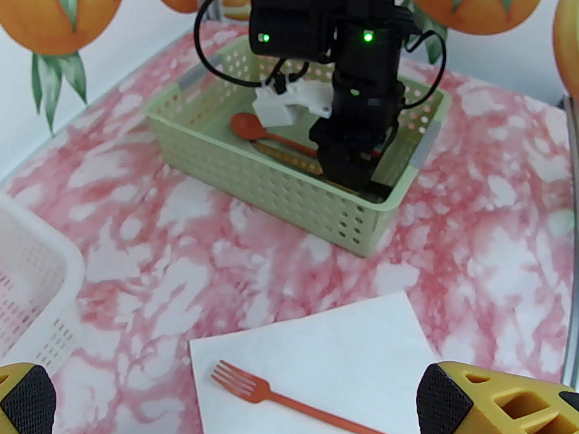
Input: How far are the tips of the gripper jaws from the fork at column 242, row 383 (millimeters)? No need to be exact.
Output: 251 millimetres
Input: What is the Euclidean distance from the gripper fingertips to the spoon at column 245, row 124 (millimeters)? No need to be exact.
Output: 446 millimetres
Input: How far must I push the gripper forward so the fingertips line up with the green basket at column 317, row 203 (millimeters)? No need to be exact.
Output: 258 millimetres
Input: How far off are the gripper fingertips from the napkin at column 356, row 361 (millimeters)? No need to be exact.
Output: 268 millimetres
